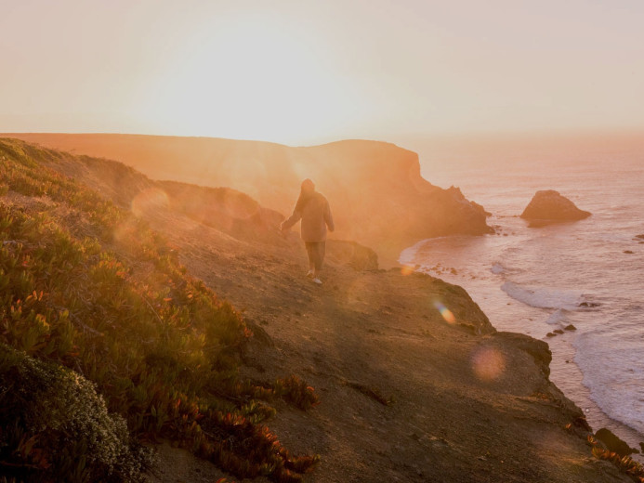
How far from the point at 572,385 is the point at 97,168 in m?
23.7

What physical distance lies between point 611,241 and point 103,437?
183 ft

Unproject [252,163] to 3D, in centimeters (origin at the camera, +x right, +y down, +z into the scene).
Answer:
(-1056, -1183, 6551)

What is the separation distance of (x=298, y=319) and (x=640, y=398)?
1580 centimetres

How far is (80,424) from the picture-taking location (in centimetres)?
342

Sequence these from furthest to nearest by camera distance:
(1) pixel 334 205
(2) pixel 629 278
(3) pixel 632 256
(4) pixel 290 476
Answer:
(1) pixel 334 205, (3) pixel 632 256, (2) pixel 629 278, (4) pixel 290 476

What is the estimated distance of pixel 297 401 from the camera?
603cm

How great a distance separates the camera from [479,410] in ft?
26.7

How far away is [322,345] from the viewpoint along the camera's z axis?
889 centimetres

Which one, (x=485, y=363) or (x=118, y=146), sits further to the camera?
(x=118, y=146)

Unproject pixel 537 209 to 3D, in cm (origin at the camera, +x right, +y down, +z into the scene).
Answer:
(3324, -495, 6418)

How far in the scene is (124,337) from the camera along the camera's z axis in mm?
5068

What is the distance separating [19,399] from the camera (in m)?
3.29

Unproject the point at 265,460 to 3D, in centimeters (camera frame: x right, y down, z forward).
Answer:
(-57, 221, 434)

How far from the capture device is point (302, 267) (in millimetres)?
18169

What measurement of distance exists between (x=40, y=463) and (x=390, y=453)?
4.06 m

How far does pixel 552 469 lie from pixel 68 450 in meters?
6.61

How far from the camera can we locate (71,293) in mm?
5065

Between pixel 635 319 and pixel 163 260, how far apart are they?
28.3 m

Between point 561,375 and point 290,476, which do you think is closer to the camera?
point 290,476

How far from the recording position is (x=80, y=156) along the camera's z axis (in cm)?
2122

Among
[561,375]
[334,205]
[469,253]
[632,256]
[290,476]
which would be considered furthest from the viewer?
[334,205]
